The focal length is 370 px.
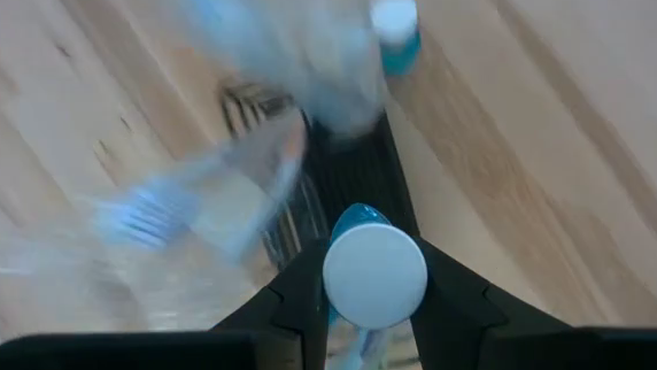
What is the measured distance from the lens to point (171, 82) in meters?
0.288

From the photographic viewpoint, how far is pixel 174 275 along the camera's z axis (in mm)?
300

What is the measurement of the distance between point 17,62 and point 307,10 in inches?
9.55

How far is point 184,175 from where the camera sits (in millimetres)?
292

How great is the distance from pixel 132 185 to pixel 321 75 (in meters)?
0.174

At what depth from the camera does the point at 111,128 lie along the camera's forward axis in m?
0.298

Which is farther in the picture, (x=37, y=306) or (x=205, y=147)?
(x=37, y=306)

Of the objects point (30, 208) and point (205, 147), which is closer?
point (205, 147)

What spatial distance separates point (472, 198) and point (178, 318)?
24.9 centimetres

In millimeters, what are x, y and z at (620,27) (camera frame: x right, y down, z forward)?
(195, -106, 242)

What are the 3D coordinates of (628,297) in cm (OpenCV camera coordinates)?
(21.0, 7.9, 25.5)

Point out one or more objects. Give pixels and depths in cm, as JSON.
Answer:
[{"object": "white-capped teal bottle", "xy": [375, 275], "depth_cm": 7.8}]

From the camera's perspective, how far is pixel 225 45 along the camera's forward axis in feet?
0.918

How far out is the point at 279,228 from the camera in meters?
0.283

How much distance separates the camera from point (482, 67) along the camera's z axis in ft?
0.841

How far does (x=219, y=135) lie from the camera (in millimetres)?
286

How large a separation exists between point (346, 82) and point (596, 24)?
173 millimetres
